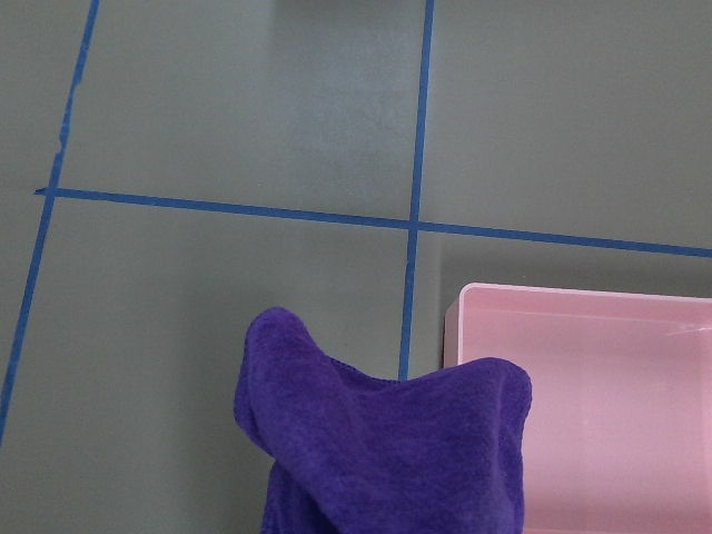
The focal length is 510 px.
Tell me if the point at (x=72, y=293) is nearer to the camera than 30 cm. True or false?

false

Find the distance between the point at (x=652, y=234) and the camera. Answer in a sentence.

Measured from the camera, the point at (x=652, y=234) is 58.2 cm away.

How far back from the lens is the point at (x=141, y=215)? Answer in a sentence.

The distance from the camera to the point at (x=141, y=215) is 56.2 cm.

From the point at (x=168, y=506), how far is the point at (x=141, y=215)? Answer in a sentence.

The distance separating the point at (x=168, y=506) and the point at (x=141, y=215) is roughly 30.2 cm.

camera to the point at (x=161, y=327) distance pls
Answer in a sentence.

Along the camera's viewing axis, the point at (x=161, y=327) is 54.0 cm out.

I need the actual distance from the point at (x=161, y=327) to the point at (x=653, y=498), not the on-screen one. Answer in a sentence.

Between the point at (x=161, y=327) and the point at (x=653, y=498), the distance is 53.5 cm.

Work out how far the point at (x=221, y=371) is from the camera's viewpoint. Answer in a sentence.

Looking through the camera, the point at (x=221, y=371) is about 53.4 cm away.

How far into the scene is the point at (x=653, y=498), counting from the camera? Answer in a sentence.

Measured from the camera, the point at (x=653, y=498) is 52.0 cm away.

